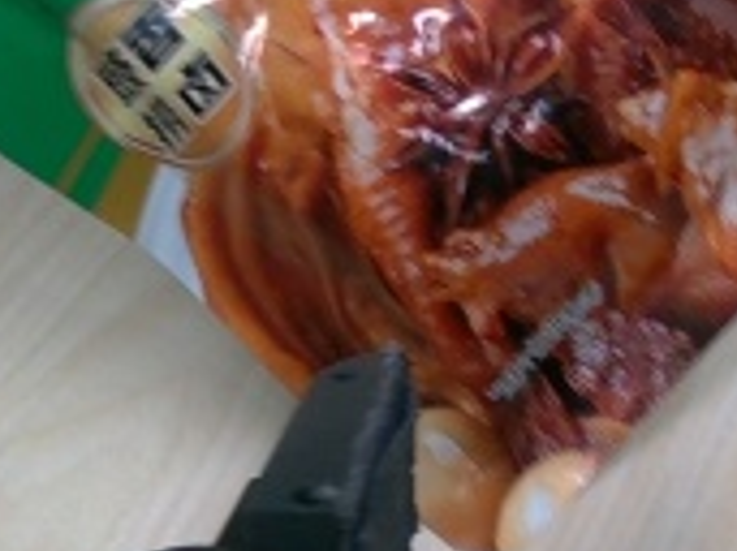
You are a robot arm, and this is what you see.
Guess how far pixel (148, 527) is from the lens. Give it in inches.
6.6 in.
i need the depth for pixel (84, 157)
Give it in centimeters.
14.0 cm.
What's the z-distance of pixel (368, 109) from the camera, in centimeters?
13.8 cm.
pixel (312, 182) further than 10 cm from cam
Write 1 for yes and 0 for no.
1
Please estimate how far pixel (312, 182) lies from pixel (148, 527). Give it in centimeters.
7.1 cm.
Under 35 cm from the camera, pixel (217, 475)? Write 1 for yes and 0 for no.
1
